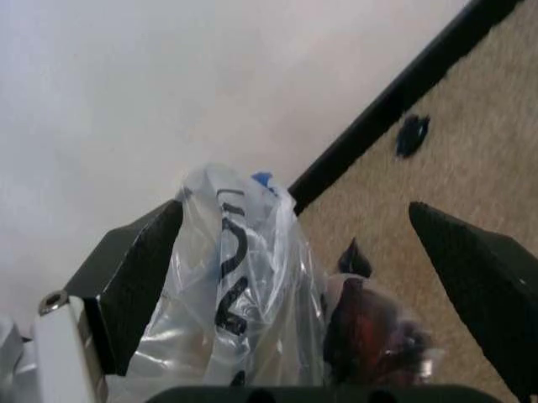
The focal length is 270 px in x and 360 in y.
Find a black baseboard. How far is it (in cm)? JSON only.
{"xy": [473, 23], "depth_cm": 37.1}
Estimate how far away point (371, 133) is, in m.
0.447
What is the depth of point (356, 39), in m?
0.379
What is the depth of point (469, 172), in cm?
33.5
